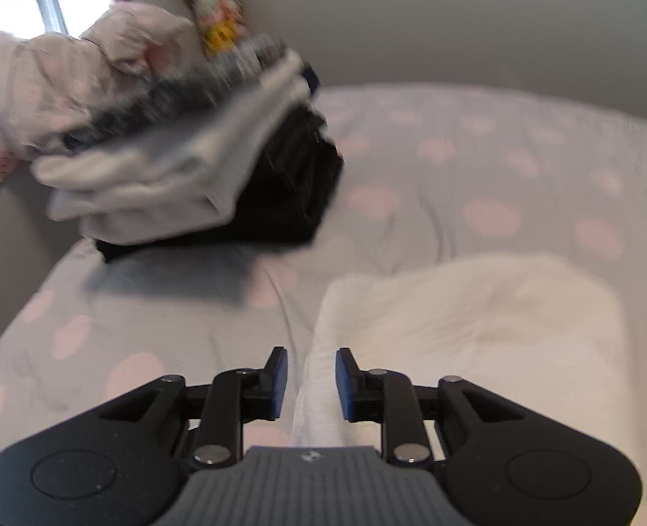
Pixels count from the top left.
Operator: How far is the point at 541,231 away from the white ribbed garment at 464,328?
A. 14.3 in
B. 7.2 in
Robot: B
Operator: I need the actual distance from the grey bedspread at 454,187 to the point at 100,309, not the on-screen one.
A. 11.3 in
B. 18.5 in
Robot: B
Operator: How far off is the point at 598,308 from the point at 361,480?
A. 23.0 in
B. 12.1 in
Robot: B
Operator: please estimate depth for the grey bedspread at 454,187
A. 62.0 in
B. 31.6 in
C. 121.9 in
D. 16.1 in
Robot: D
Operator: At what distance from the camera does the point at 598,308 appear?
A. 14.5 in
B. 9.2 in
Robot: B
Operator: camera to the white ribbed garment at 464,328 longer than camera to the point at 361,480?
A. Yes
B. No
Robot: A
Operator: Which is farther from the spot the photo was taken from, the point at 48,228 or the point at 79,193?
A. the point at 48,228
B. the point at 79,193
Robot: A
